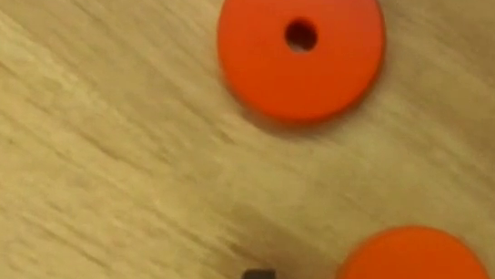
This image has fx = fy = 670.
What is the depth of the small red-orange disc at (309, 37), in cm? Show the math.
Real size ~ 3.6 cm
Edge pixels: (217, 37), (384, 37)
Size in pixels = 384 - 217 = 167 px
Distance from the camera = focal length * real size / size in pixels = 670 * 3.6 / 167 = 14.4 cm
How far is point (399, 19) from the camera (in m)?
0.154
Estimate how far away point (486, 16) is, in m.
0.154
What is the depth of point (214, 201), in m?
0.156
